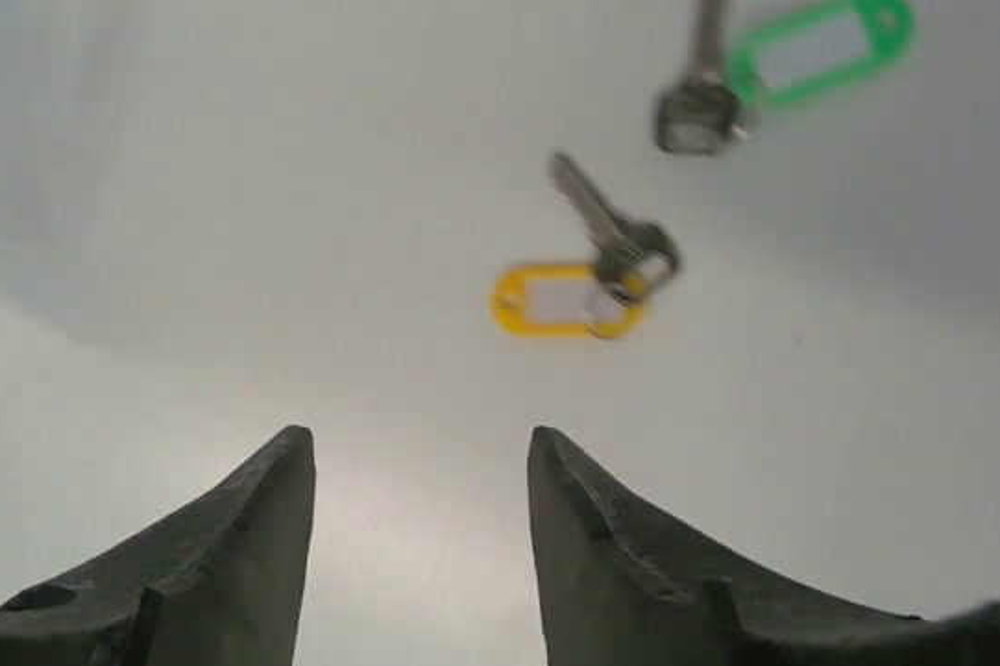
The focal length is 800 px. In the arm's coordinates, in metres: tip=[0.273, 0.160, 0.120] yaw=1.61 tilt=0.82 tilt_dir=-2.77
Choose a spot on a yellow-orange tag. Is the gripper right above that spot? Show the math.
Yellow-orange tag: at (549, 298)
Where the gripper would land: (537, 364)
Gap right in the image ≈ 0.004 m
Gap up in the image ≈ 0.021 m
Image right, in the arm's axes = (cos(yaw), sin(yaw)) = (cos(1.61), sin(1.61)) = (-0.039, 0.999)
Image up, in the arm's axes = (-sin(yaw), cos(yaw)) = (-0.999, -0.039)
Move = gap right × image right + gap up × image up = 0.004 × (-0.039, 0.999) + 0.021 × (-0.999, -0.039) = (-0.021, 0.003) m
Target = tip + move = (0.273, 0.160) + (-0.021, 0.003) = (0.252, 0.163) m
Length of the move = √((-0.021)² + 0.003²) = 0.021 m
Lined up (within 0.02 m)? 0.021 ≥ 0.02, so no
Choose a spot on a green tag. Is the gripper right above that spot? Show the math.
Green tag: at (827, 43)
Where the gripper would land: (537, 364)
Gap right in the image ≈ 0.081 m
Gap up in the image ≈ 0.094 m
Image right, in the arm's axes = (cos(yaw), sin(yaw)) = (cos(1.61), sin(1.61)) = (-0.039, 0.999)
Image up, in the arm's axes = (-sin(yaw), cos(yaw)) = (-0.999, -0.039)
Move = gap right × image right + gap up × image up = 0.081 × (-0.039, 0.999) + 0.094 × (-0.999, -0.039) = (-0.097, 0.077) m
Target = tip + move = (0.273, 0.160) + (-0.097, 0.077) = (0.176, 0.237) m
Length of the move = √((-0.097)² + 0.077²) = 0.124 m
Lined up (within 0.02 m)? 0.124 ≥ 0.02, so no
